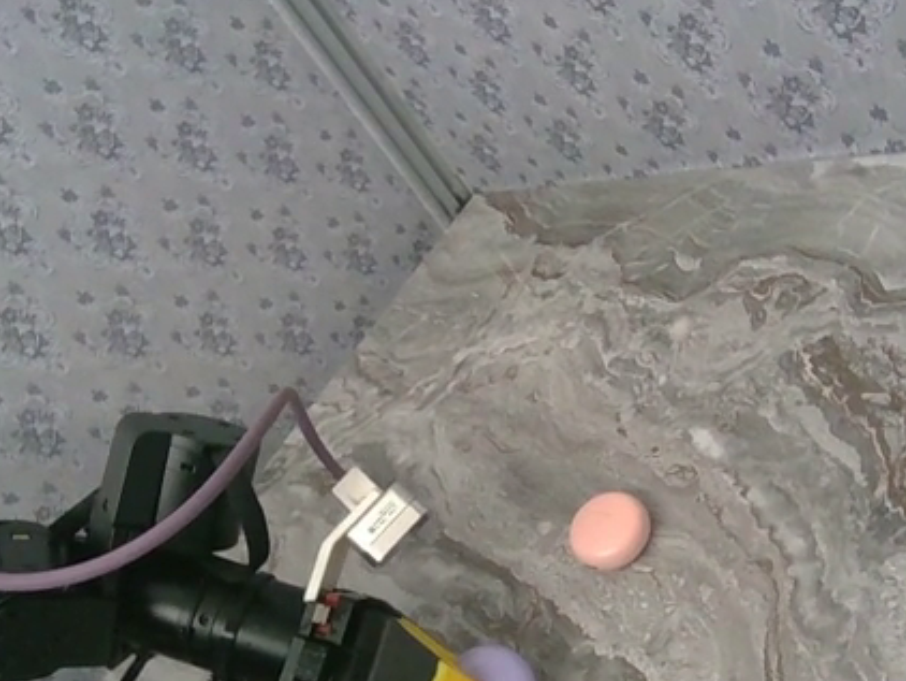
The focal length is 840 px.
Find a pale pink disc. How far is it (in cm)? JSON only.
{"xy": [610, 529], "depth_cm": 48.3}
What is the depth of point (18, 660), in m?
0.376
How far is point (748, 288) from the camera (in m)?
0.571
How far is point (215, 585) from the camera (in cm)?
41.0
